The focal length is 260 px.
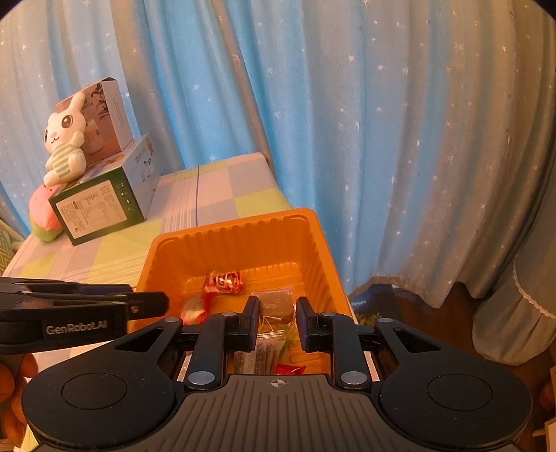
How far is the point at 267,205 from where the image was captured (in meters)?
0.468

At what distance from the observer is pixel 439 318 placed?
101.2 cm

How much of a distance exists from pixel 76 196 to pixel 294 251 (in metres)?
0.445

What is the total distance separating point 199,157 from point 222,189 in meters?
0.305

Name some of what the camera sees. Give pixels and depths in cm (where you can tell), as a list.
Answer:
- taller carton [104, 115]: 44.4 cm
- green box [101, 205]: 43.6 cm
- plush rabbit [64, 146]: 37.5 cm
- clear-wrapped brown snack [276, 306]

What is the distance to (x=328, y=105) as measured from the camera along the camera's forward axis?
0.626 m

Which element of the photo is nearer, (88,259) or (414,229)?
(88,259)

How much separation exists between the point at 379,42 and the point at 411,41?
0.098m

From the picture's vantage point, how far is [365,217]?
2.868 ft

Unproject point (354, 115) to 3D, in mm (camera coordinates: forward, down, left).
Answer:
(611, -329, -203)

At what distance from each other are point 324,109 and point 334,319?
681 millimetres

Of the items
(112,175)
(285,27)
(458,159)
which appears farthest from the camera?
(458,159)

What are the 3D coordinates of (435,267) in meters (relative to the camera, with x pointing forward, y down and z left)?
(0.962, 0.112, -0.674)

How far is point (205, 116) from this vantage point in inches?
27.66

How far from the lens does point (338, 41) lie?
19.32 inches

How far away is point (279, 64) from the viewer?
0.565m

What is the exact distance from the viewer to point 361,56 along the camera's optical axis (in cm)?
50.9

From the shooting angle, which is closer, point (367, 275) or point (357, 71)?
point (357, 71)
